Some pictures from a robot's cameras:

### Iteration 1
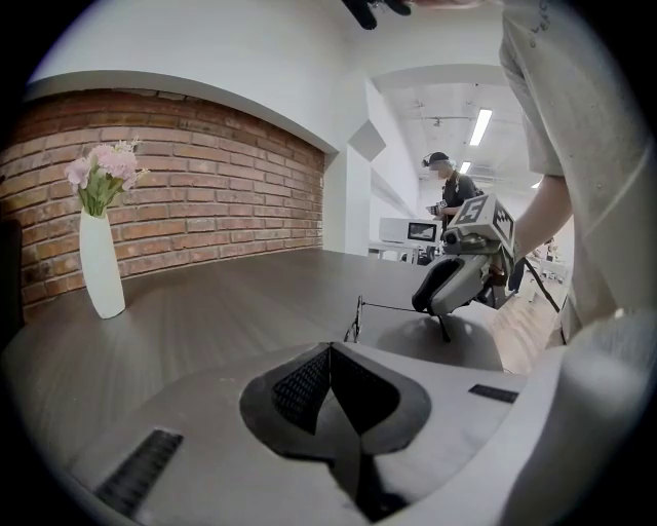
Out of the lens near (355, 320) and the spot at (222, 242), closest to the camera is the lens near (355, 320).

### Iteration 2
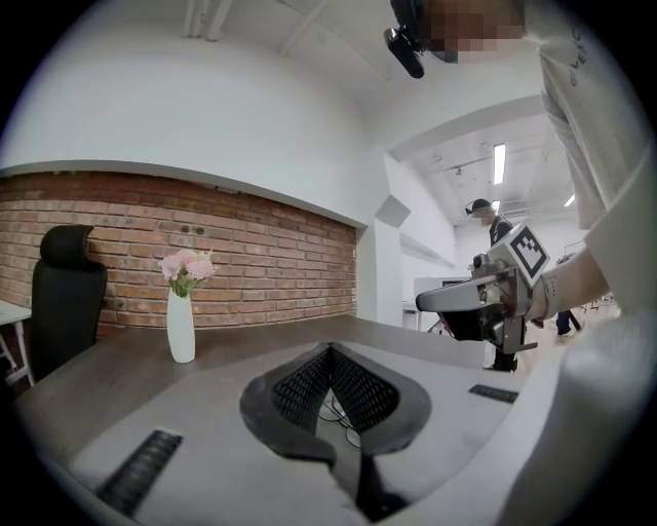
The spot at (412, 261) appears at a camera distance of 84.5 inches.
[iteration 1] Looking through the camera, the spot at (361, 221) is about 47.3 inches away.
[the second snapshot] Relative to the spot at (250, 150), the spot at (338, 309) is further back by 18.2 inches.
